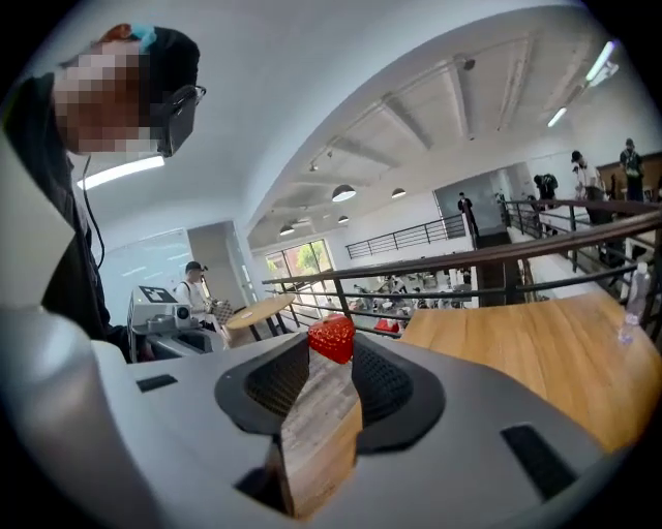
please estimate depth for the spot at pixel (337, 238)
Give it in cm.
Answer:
764.7 cm from the camera.
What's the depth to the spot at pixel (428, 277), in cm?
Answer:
Close to 614.4 cm.
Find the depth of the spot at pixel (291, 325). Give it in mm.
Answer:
Roughly 2457 mm.
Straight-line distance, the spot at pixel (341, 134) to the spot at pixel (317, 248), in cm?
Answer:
512.4 cm or so.
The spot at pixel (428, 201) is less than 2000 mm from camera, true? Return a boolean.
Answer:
false
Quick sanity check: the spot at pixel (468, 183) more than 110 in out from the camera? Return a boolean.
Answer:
true
